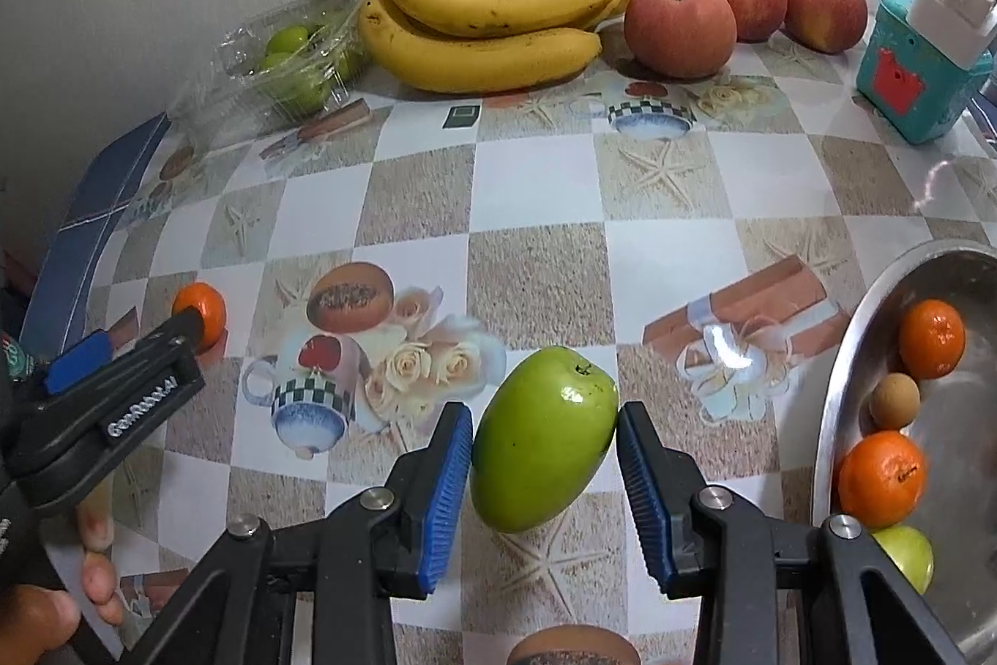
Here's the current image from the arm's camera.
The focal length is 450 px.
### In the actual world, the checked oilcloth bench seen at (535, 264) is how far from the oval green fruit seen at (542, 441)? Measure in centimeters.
11.2 cm

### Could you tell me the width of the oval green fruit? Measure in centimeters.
3.5 cm

